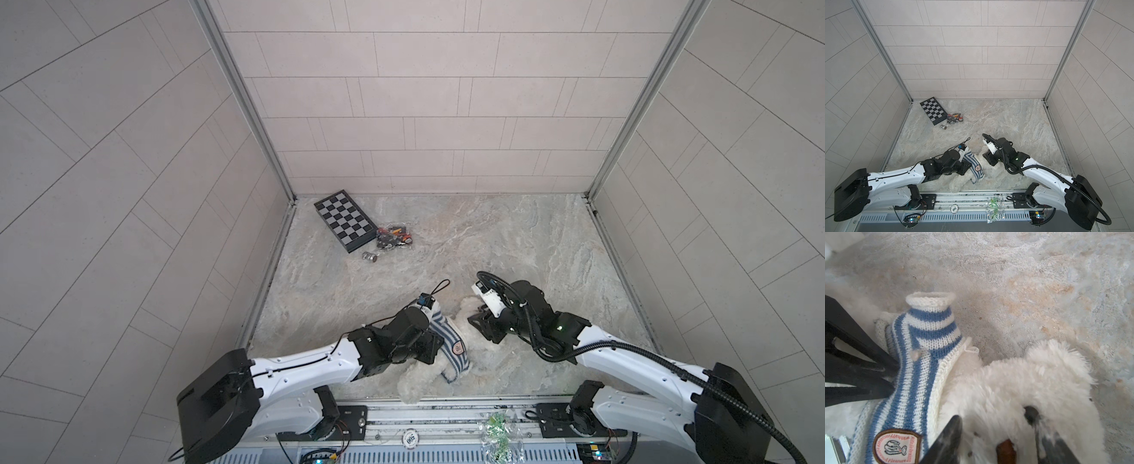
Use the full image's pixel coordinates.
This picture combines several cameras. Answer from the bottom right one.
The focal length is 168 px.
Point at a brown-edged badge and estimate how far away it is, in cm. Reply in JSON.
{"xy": [897, 450], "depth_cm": 12.6}
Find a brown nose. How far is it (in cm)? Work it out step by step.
Pixel: (1005, 450)
Edges: (996, 453), (1016, 453)
Apparent size = 1016 - 996 = 20 px
True size: about 1.0 cm
Distance = focal length * true size / apparent size = 168 * 1.0 / 20 = 8.4 cm
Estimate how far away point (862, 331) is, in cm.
13.8
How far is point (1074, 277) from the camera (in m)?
0.227
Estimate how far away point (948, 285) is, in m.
0.268
